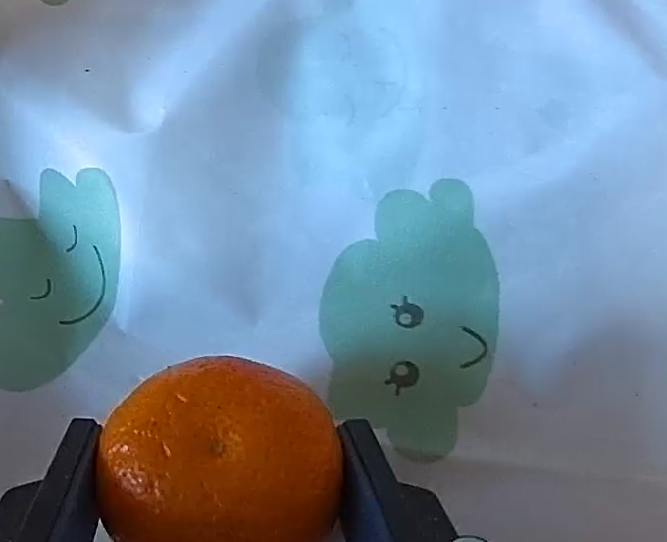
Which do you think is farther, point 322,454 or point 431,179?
point 431,179

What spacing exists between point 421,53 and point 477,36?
0.61 inches

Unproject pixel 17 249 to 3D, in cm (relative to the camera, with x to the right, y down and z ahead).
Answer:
(-8.5, -0.6, 14.7)

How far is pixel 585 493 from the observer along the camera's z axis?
4.73 inches

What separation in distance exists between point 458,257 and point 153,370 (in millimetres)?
80

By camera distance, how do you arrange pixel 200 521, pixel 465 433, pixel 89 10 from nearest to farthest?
1. pixel 200 521
2. pixel 465 433
3. pixel 89 10

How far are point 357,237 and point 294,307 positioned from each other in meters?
0.023

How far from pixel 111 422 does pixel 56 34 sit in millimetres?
114

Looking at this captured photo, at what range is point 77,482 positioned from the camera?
3.47 inches

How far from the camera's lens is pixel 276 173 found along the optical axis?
148mm

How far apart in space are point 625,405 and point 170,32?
0.151 m

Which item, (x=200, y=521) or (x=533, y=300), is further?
(x=533, y=300)

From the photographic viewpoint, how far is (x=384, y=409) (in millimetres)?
137

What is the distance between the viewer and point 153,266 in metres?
0.147

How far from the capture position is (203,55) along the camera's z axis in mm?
149

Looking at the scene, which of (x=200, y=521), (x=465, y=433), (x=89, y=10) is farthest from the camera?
(x=89, y=10)

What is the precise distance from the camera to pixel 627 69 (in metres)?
0.134

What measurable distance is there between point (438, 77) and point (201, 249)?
0.074m

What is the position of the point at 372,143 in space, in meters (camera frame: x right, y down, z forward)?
(0.010, -0.031, 0.147)

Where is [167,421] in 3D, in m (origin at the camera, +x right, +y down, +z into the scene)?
(-0.028, 0.026, 0.097)

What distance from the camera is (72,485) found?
0.284ft

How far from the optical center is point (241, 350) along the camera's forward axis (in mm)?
146
